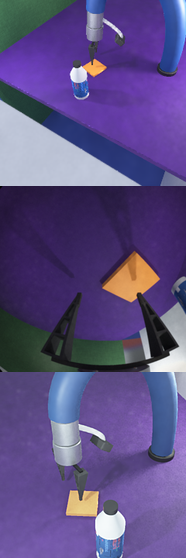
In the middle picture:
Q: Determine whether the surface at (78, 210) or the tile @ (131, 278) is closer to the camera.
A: The surface at (78, 210).
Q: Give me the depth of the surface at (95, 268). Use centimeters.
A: 14.2 centimeters.
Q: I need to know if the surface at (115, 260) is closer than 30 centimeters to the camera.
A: Yes.
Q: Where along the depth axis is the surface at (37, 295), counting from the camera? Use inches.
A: 7.8 inches.
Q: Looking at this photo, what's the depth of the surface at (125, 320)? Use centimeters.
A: 26.7 centimeters.
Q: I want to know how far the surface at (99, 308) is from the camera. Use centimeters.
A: 21.3 centimeters.
